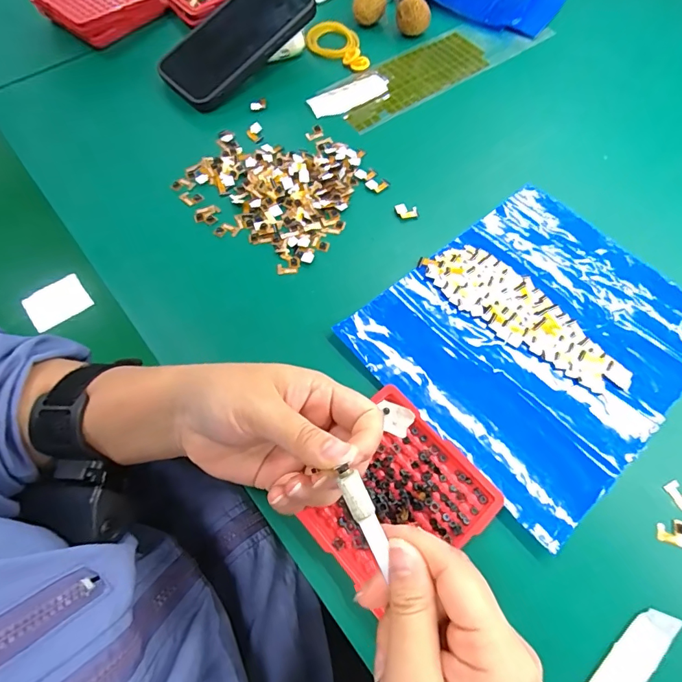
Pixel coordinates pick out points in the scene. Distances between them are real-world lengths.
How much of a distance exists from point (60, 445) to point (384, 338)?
0.694 ft

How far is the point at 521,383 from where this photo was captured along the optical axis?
0.30 m

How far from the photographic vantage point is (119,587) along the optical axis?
21.3 cm

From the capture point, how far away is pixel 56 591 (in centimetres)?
19.3

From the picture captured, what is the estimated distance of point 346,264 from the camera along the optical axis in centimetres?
33.9

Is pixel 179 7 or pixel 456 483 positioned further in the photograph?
pixel 179 7

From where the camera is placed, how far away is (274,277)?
0.33 meters

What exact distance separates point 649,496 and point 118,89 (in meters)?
0.57

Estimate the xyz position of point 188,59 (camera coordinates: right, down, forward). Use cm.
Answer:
(-14.8, -27.4, 42.1)

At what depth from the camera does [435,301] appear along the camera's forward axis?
33.3 cm

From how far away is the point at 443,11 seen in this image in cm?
48.9

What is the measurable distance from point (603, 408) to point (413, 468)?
0.448ft

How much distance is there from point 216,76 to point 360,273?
24.4cm

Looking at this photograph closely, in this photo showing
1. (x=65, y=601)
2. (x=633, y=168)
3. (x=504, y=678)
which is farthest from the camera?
(x=633, y=168)

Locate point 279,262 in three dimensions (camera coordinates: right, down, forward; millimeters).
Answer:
(-48, -61, 339)

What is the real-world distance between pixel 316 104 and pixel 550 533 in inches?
16.14

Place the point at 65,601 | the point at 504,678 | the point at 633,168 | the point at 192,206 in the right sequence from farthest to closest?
the point at 633,168
the point at 192,206
the point at 65,601
the point at 504,678

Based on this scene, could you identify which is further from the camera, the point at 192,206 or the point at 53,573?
the point at 192,206

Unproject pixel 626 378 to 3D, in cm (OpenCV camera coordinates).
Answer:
(19.8, 2.6, 30.0)

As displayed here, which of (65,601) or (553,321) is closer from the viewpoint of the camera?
(65,601)

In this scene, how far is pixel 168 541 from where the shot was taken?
0.28m

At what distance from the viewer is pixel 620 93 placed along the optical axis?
1.396ft

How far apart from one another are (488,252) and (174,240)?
0.837 feet
